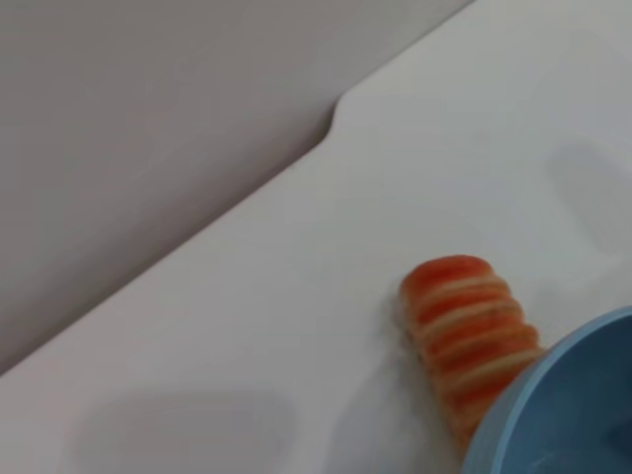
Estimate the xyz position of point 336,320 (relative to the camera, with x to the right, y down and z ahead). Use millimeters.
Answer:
(15, 45, 336)

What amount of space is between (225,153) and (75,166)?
108mm

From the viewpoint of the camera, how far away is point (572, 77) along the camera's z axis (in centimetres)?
47.6

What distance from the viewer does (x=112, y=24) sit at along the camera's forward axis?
265mm

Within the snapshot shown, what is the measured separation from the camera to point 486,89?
0.463 m

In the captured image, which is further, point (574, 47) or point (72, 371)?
point (574, 47)

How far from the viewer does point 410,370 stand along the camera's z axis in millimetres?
320

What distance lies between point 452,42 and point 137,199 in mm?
297

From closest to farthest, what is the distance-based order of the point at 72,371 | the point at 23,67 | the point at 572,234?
the point at 23,67, the point at 72,371, the point at 572,234

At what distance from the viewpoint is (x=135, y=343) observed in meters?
0.323

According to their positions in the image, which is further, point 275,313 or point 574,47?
point 574,47

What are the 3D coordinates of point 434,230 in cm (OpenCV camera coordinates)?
(7.8, -0.6, 37.8)

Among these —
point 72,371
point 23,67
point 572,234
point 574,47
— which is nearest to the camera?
point 23,67

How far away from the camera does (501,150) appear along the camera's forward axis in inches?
16.65

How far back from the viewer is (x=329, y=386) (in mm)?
313

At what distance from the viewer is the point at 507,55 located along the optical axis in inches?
19.28

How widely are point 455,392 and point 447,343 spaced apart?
0.077 feet

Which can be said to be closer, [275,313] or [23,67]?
[23,67]

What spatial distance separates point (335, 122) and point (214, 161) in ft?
0.330

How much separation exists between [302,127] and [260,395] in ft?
0.683

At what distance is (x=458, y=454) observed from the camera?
29.5 centimetres

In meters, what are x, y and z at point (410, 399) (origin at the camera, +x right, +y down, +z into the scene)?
(0.052, 0.082, 0.311)
